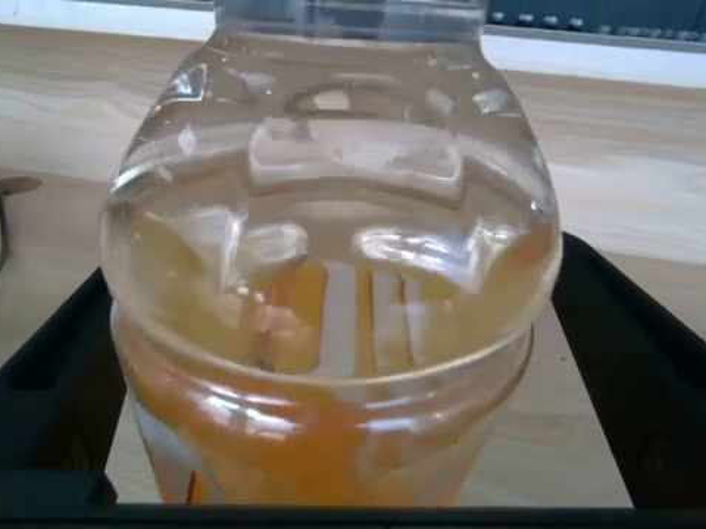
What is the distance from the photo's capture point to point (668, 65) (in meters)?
0.33

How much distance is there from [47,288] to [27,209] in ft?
0.48

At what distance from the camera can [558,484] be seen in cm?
23.9

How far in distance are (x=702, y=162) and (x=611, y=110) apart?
0.09 metres

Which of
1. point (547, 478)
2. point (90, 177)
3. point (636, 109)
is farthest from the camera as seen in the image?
point (90, 177)

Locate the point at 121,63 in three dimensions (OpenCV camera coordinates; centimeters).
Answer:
(-21.8, -18.9, 43.7)

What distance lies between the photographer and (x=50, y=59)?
44.4 centimetres

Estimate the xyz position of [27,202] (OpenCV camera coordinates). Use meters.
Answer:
(-0.315, -0.060, 0.441)

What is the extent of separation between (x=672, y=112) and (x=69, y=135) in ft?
1.80

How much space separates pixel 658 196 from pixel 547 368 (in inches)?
8.33

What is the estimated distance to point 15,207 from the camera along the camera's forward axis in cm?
43.0

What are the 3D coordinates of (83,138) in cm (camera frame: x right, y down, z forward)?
(-28.1, -13.1, 48.1)

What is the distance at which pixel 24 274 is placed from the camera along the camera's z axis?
1.137ft

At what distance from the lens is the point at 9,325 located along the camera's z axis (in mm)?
297

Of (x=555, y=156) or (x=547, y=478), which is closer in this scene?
(x=547, y=478)

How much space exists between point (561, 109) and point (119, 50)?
15.34 inches

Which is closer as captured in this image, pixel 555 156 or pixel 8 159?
pixel 555 156

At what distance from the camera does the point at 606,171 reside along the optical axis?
0.41 meters

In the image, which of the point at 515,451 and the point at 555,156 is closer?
the point at 515,451

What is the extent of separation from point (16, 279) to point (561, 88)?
1.435 ft

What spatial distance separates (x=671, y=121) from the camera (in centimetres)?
38.7

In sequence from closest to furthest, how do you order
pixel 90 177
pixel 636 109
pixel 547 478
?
pixel 547 478
pixel 636 109
pixel 90 177

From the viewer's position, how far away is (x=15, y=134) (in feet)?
1.60
